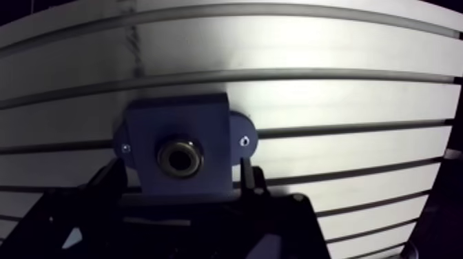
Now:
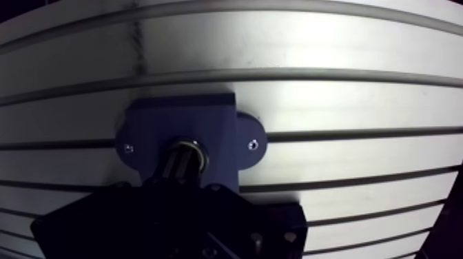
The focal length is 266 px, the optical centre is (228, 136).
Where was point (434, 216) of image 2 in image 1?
[420, 206]
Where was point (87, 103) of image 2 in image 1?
[85, 106]
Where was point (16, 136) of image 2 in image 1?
[13, 140]
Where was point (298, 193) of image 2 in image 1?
[289, 187]
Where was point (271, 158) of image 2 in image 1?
[262, 153]
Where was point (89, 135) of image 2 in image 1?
[87, 136]
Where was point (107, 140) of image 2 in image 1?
[105, 141]
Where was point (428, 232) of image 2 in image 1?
[415, 222]
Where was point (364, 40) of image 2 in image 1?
[346, 41]
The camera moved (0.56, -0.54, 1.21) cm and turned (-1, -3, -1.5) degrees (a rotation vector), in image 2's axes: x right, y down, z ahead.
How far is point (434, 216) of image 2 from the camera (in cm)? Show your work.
In image 1: (420, 206)
Lens distortion: too large to triangulate
Depth by eye ≈ 25.3 cm
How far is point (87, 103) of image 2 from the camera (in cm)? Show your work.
In image 1: (85, 106)
Lens distortion: too large to triangulate
Depth by eye ≈ 19.0 cm
